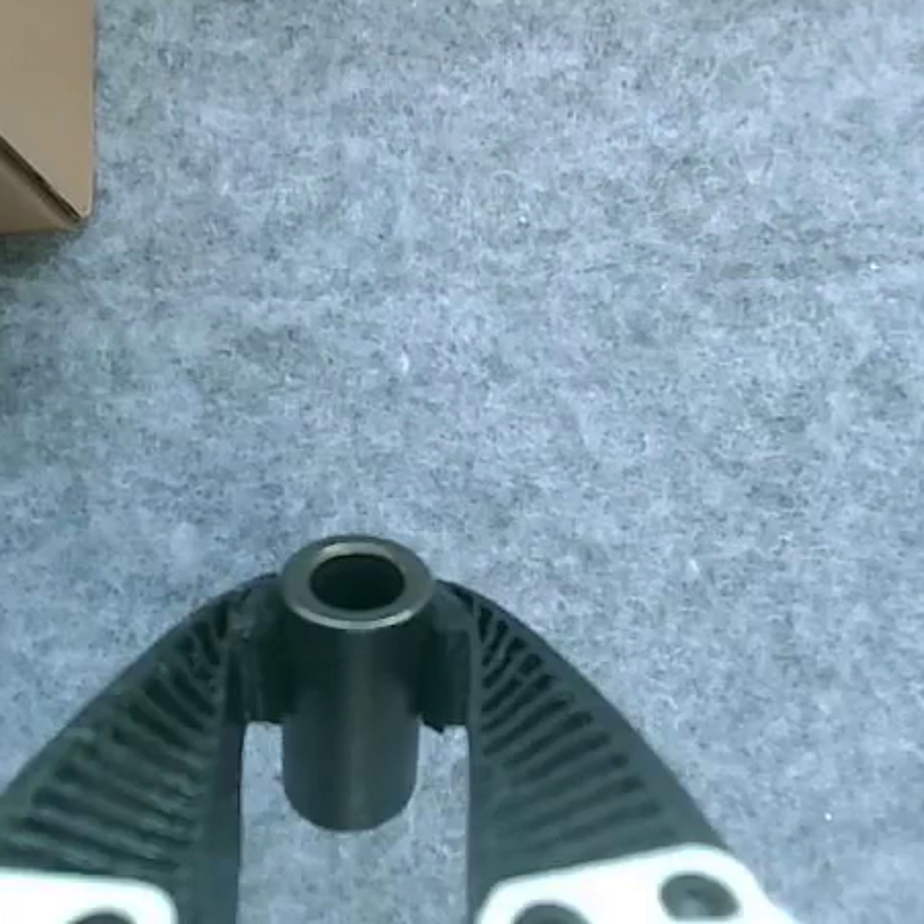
Q1. What width must the gripper clear to close on the dark metal sleeve @ (355,595)? (Unit: mm)
A1. 15

Q2. Need to know how long the dark metal sleeve @ (355,595) is before moving on. (Unit: mm)
A2. 37

Q3. What's the depth of the dark metal sleeve @ (355,595) in this frame? (Unit: mm)
A3. 120

